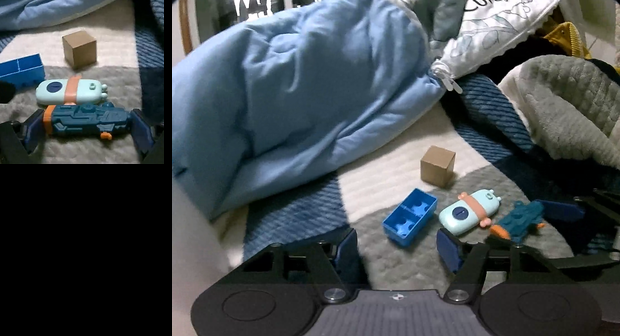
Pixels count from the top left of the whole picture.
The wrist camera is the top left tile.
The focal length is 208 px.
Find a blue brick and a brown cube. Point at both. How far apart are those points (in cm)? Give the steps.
Blue brick: at (20, 69), depth: about 20.3 cm
Brown cube: at (80, 50), depth: about 21.6 cm
Difference in the image plane: about 6.3 cm
Depth difference = 21.6 - 20.3 = 1.3 cm
Straight-line distance = sqrt(difference in the image plane^2 + depth difference^2) = sqrt(6.3^2 + 1.3^2) = 6.4 cm
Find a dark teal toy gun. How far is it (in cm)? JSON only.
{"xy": [88, 118], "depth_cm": 14.1}
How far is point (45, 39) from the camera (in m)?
0.28
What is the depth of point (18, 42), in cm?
27.6
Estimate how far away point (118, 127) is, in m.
0.14
